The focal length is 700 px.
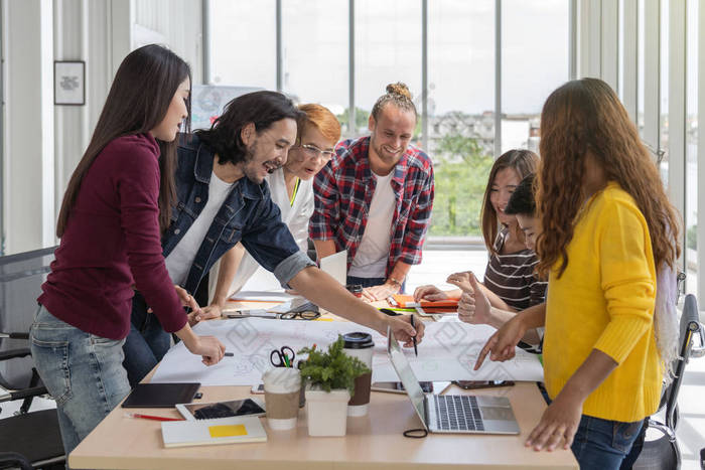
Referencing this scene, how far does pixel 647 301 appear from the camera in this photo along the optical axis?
4.25 feet

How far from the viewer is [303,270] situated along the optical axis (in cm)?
219

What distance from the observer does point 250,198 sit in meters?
2.19

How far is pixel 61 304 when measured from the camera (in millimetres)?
1561

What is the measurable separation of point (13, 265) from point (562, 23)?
675 centimetres

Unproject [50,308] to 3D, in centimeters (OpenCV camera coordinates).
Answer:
(-67, 16, 157)

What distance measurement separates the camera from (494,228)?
2689mm

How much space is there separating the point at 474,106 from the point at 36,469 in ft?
21.8

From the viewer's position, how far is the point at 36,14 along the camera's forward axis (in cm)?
536

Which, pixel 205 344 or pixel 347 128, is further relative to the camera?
pixel 347 128

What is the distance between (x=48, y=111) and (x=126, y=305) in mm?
4562

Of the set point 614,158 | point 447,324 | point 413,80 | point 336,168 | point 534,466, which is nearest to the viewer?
point 534,466

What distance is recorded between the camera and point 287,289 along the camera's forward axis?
2.85 meters

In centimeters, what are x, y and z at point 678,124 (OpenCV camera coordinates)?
(236, -80, 509)

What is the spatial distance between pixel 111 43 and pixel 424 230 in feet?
14.9

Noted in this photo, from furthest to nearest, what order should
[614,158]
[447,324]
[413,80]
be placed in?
[413,80] → [447,324] → [614,158]

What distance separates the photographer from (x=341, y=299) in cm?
210

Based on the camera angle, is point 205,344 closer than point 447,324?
Yes

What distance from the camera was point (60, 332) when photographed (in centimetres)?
157

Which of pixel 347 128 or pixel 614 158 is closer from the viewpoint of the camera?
pixel 614 158

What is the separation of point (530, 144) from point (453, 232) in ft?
4.26

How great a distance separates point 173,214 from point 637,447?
1379 mm

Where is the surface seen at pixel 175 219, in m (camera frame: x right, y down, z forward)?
(-0.53, -0.04, 2.09)
